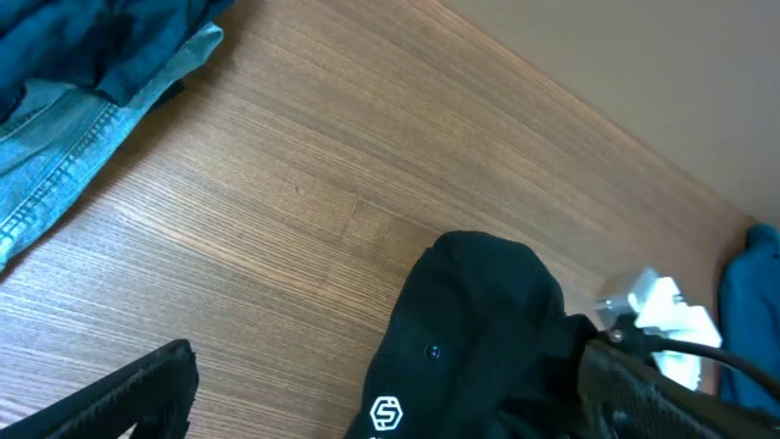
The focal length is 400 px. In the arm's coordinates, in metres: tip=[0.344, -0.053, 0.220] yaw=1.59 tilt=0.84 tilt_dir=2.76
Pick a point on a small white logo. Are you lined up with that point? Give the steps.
Small white logo: at (385, 410)
Going straight down, the gripper lands at: (264, 348)
Error right in the image ≈ 0.079 m
Error up in the image ≈ -0.040 m
Image right, in the arm's axes = (cos(yaw), sin(yaw)) = (cos(1.59), sin(1.59)) = (-0.019, 1.000)
Image up, in the arm's axes = (-sin(yaw), cos(yaw)) = (-1.000, -0.019)
Move = error right * image right + error up * image up = 0.079 * (-0.019, 1.000) + (-0.040) * (-1.000, -0.019) = (0.038, 0.080) m
Goal = tip + move = (0.344, -0.053) + (0.038, 0.080) = (0.382, 0.027) m
Distance to move = sqrt(0.038^2 + 0.080^2) = 0.089 m
Lined up (within 0.02 m)? 0.089 >= 0.02, so no
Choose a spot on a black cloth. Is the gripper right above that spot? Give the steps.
Black cloth: at (99, 44)
Going straight down, the gripper lands at: (264, 348)
Error right in the image ≈ -0.125 m
Error up in the image ≈ 0.177 m
Image right, in the arm's axes = (cos(yaw), sin(yaw)) = (cos(1.59), sin(1.59)) = (-0.019, 1.000)
Image up, in the arm's axes = (-sin(yaw), cos(yaw)) = (-1.000, -0.019)
Move = error right * image right + error up * image up = -0.125 * (-0.019, 1.000) + 0.177 * (-1.000, -0.019) = (-0.175, -0.128) m
Goal = tip + move = (0.344, -0.053) + (-0.175, -0.128) = (0.169, -0.181) m
Distance to move = sqrt((-0.175)^2 + (-0.128)^2) = 0.217 m
Lined up (within 0.02 m)? 0.217 >= 0.02, so no
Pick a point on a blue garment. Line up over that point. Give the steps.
Blue garment: at (66, 128)
Going straight down, the gripper lands at: (264, 348)
Error right in the image ≈ -0.143 m
Error up in the image ≈ 0.137 m
Image right, in the arm's axes = (cos(yaw), sin(yaw)) = (cos(1.59), sin(1.59)) = (-0.019, 1.000)
Image up, in the arm's axes = (-sin(yaw), cos(yaw)) = (-1.000, -0.019)
Move = error right * image right + error up * image up = -0.143 * (-0.019, 1.000) + 0.137 * (-1.000, -0.019) = (-0.134, -0.146) m
Goal = tip + move = (0.344, -0.053) + (-0.134, -0.146) = (0.210, -0.199) m
Distance to move = sqrt((-0.134)^2 + (-0.146)^2) = 0.198 m
Lined up to begin with (within 0.02 m)? 0.198 >= 0.02, so no
